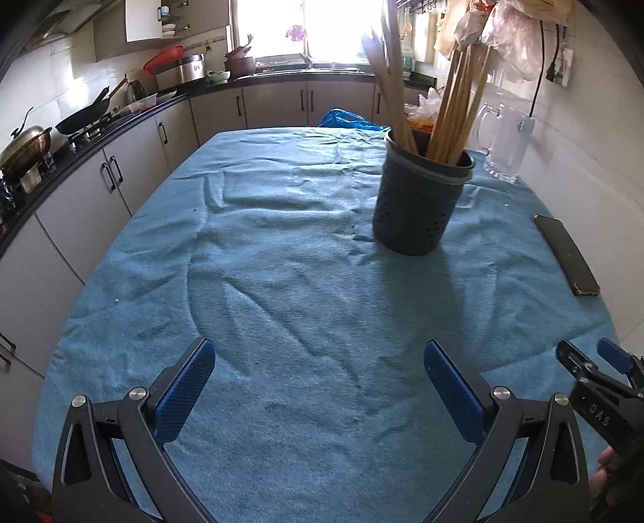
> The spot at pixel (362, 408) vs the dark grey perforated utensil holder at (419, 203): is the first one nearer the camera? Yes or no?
yes
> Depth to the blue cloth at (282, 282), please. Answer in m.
0.208 m
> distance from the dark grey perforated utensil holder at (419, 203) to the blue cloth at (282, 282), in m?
0.132 m
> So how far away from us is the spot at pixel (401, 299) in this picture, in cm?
19.8 cm
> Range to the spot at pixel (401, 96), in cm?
16.5 cm
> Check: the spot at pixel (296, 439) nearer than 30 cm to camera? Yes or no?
yes
